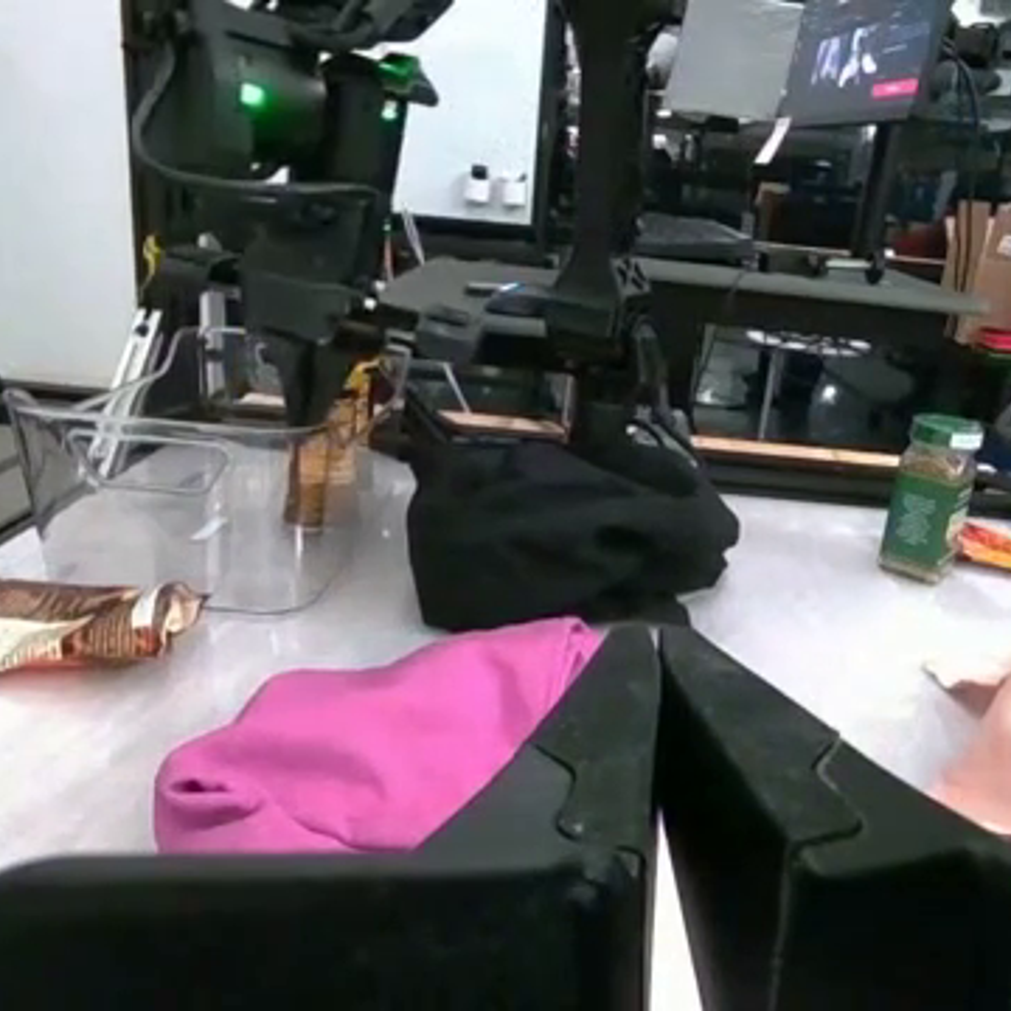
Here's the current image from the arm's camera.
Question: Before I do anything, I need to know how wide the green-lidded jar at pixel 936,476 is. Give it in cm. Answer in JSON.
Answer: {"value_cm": 4.7}

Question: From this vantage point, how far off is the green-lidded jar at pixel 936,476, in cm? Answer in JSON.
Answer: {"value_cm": 59.0}

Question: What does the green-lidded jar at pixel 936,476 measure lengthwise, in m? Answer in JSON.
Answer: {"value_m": 0.111}

